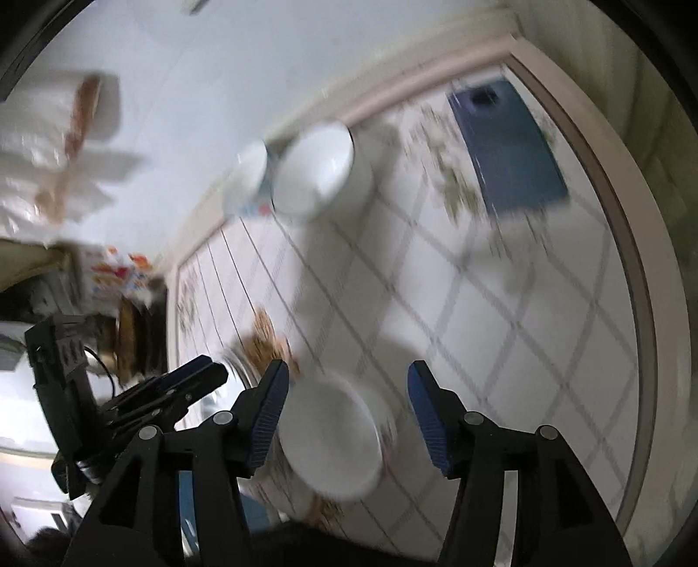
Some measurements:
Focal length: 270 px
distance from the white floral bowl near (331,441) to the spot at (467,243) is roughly 8 inches
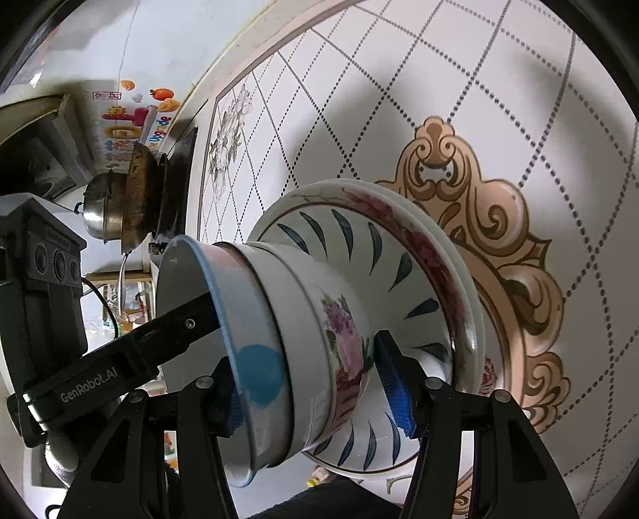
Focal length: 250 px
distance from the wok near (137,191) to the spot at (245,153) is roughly 13 inches
